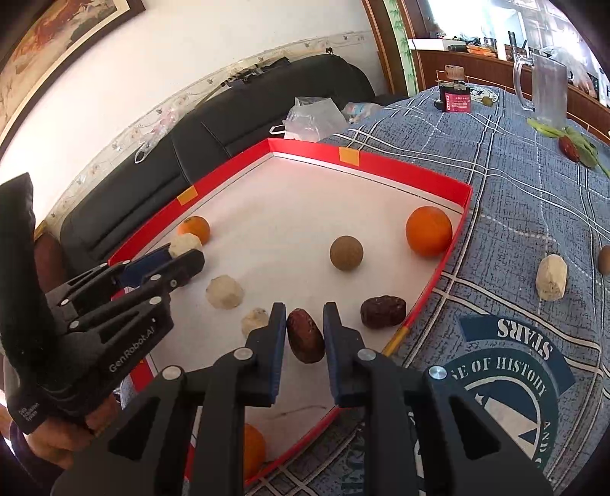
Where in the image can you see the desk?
[515,198]

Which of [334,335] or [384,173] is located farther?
[384,173]

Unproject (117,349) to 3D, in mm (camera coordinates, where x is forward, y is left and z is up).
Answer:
(66, 74, -39)

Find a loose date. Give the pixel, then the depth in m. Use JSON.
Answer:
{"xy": [382, 312], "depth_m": 0.115}

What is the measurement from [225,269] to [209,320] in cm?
4.5

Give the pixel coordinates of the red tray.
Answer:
[456, 225]

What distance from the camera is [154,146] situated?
0.757 meters

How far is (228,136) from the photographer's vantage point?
0.854 metres

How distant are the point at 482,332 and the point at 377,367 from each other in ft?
0.278

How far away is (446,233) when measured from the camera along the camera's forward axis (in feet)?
0.404

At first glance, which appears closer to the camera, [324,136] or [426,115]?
[426,115]

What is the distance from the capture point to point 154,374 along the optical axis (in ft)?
0.425

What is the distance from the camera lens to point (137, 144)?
33.96 inches

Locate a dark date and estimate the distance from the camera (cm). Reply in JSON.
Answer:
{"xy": [305, 340], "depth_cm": 10.6}

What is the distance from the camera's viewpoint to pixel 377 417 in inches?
1.90

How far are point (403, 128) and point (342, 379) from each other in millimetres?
313

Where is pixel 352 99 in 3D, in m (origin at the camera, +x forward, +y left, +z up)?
(0.974, -0.255, 0.766)

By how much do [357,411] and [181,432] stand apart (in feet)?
0.289

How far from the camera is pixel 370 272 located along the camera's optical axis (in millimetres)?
147

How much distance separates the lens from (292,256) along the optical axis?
0.566 ft

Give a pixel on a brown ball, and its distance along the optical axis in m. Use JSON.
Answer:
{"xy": [346, 253], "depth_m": 0.142}

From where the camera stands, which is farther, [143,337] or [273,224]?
[273,224]
